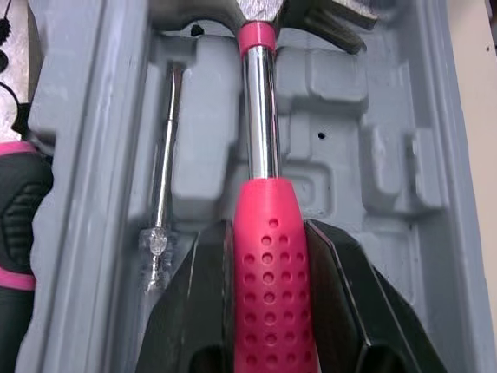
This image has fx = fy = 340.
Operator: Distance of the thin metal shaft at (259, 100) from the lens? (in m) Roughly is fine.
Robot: approximately 0.11 m
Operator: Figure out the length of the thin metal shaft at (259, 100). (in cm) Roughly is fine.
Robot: approximately 4 cm
